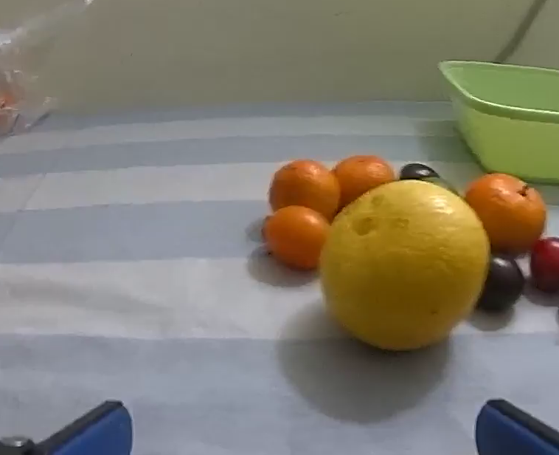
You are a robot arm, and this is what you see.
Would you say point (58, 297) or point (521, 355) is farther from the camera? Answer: Point (58, 297).
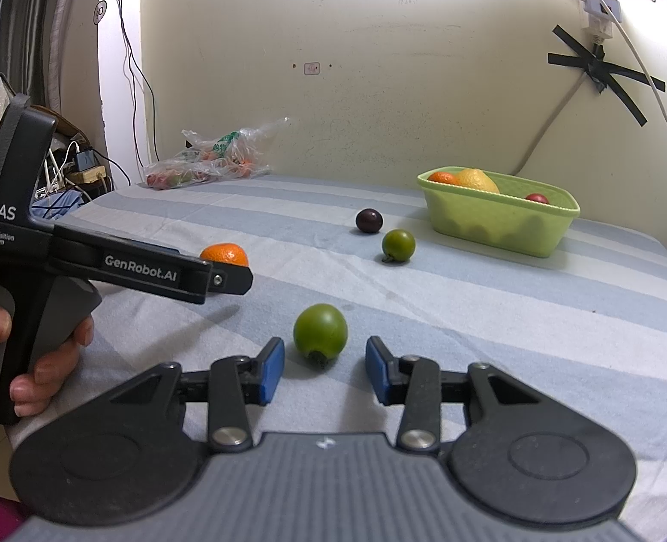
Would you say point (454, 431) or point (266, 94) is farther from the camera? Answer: Point (266, 94).
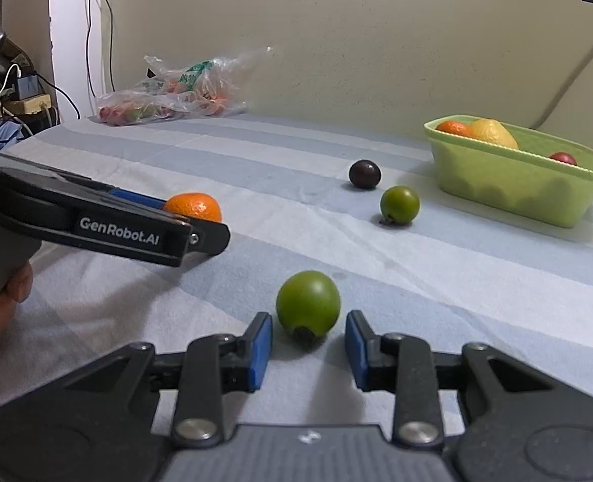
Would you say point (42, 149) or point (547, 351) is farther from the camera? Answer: Point (42, 149).
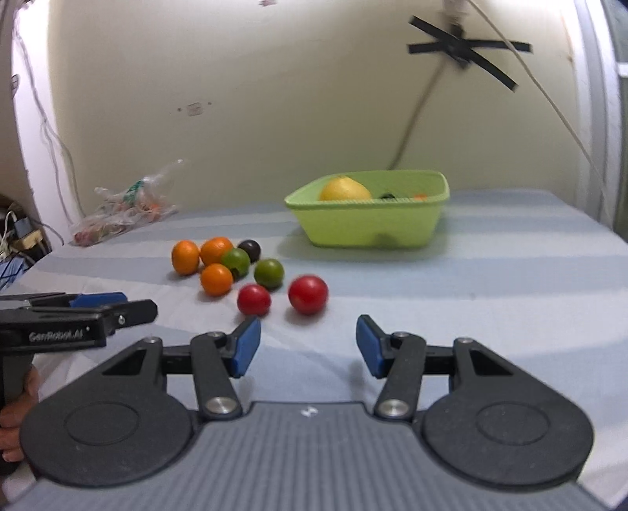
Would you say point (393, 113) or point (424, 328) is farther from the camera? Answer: Point (393, 113).
